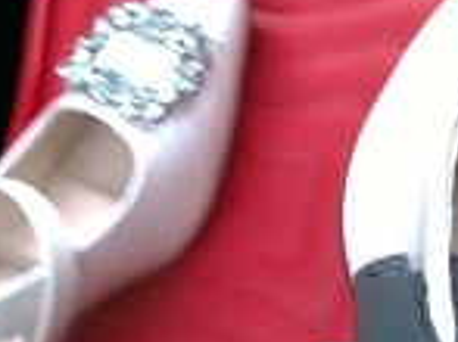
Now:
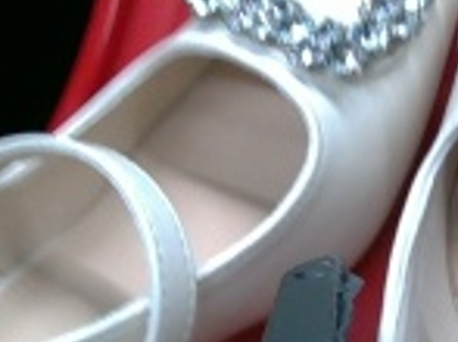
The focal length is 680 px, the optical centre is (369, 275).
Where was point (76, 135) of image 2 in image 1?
[5, 173]
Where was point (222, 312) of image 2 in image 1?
[99, 271]
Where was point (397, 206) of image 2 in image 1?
[219, 192]
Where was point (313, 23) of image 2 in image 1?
[133, 88]
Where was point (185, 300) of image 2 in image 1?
[69, 266]
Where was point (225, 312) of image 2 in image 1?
[101, 271]
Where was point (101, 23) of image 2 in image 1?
[26, 80]
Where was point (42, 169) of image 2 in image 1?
out of view
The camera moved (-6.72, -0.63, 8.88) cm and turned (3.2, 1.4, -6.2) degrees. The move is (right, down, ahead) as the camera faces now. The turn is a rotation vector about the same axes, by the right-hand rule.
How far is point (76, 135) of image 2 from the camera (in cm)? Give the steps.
Match in image 1: (5, 173)
Lens distortion: small
Without the rotation = (5, 173) rotated by (-3.2, -1.4, 6.2) degrees = (-2, 171)
Parallax in x = -2 - 76 = -78 px
Pixels from centre = -2 - 369 = -371 px
Depth = (focal length × move right - pixels from centre × move ahead) / parallax = (680 × (-6.72) - (-371) × 8.88) / (-78) = (-4569.6 - (-3294.48)) / (-78) = -1275.12 / (-78) = 16.3 cm
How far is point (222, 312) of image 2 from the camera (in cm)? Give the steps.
Match in image 1: (99, 271)
Lens distortion: small
Without the rotation = (99, 271) rotated by (-3.2, -1.4, 6.2) degrees = (80, 279)
Parallax in x = 80 - 222 = -142 px
Pixels from centre = 80 - 369 = -289 px
Depth = (focal length × move right - pixels from centre × move ahead) / parallax = (680 × (-6.72) - (-289) × 8.88) / (-142) = (-4569.6 - (-2566.32)) / (-142) = -2003.28 / (-142) = 14.1 cm
